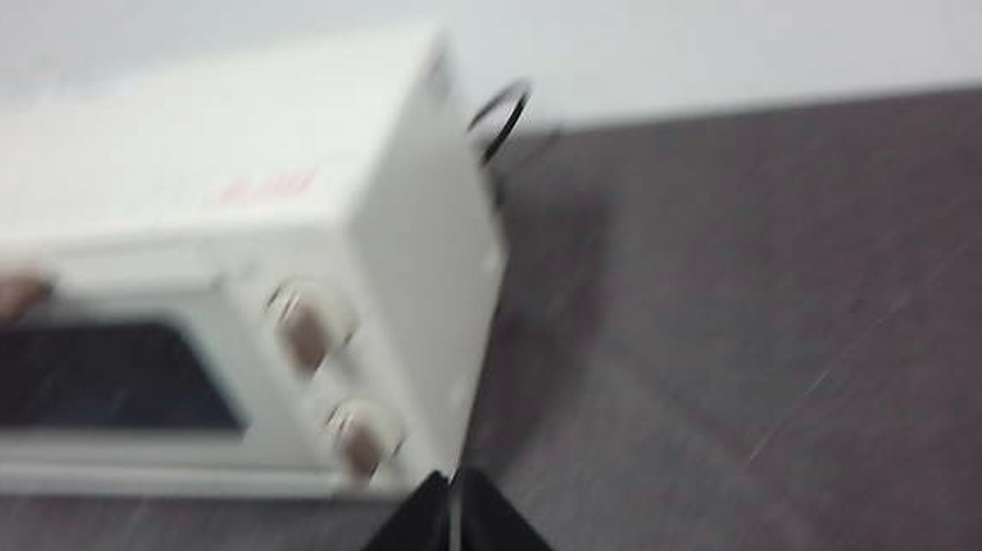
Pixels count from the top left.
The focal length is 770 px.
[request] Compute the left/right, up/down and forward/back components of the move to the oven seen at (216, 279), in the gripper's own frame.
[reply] 9.8 centimeters to the left; 3.2 centimeters down; 20.0 centimeters forward
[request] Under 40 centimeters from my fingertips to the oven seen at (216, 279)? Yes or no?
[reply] Yes
